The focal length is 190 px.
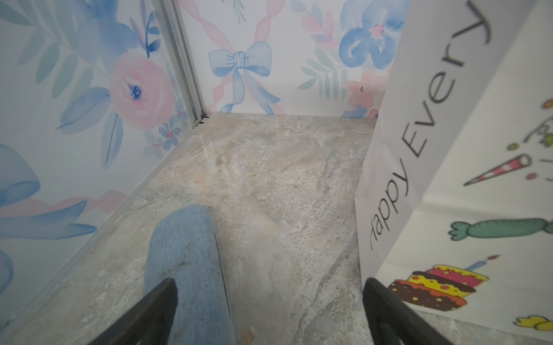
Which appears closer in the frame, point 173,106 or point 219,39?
point 219,39

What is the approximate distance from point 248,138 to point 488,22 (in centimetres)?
32.6

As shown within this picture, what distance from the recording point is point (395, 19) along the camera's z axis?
0.34 metres

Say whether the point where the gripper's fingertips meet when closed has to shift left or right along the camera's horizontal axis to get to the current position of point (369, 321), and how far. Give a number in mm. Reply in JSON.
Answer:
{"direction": "right", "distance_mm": 47}

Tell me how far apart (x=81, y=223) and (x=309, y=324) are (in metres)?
0.32

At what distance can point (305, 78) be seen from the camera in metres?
0.42

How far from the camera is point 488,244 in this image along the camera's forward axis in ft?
0.32

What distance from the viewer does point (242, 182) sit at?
28.1 cm

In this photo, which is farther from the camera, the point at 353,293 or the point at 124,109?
the point at 124,109

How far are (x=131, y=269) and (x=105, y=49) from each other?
304 mm

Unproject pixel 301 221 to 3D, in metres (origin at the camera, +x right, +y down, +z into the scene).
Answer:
(0.034, 0.050, 0.224)

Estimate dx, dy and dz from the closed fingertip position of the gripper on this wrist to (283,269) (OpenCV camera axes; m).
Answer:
(0.011, 0.034, 0.090)

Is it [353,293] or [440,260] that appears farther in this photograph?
[353,293]

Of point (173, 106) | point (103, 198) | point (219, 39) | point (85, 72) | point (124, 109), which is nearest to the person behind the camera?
point (85, 72)

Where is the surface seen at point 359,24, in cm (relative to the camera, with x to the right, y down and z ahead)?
(15.6, -25.5, 34.7)

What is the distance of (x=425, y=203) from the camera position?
3.71 inches

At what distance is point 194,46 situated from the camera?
41.5 cm

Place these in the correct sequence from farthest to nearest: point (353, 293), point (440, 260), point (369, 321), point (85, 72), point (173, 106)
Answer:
point (173, 106), point (85, 72), point (353, 293), point (440, 260), point (369, 321)

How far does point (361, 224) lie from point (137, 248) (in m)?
0.24

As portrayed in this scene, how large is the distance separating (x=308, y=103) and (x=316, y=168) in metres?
0.21

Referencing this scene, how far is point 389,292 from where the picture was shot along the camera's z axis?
0.07 metres

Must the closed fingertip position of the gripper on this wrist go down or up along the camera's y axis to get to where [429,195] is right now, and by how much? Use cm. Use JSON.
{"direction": "up", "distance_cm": 4.2}

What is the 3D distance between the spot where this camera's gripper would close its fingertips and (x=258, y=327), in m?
0.09

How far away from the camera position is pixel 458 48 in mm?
77

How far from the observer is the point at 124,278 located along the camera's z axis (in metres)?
0.19

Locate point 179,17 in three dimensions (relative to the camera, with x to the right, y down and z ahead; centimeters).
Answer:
(-18.6, -29.8, 38.6)

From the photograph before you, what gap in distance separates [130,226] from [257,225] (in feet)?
0.51
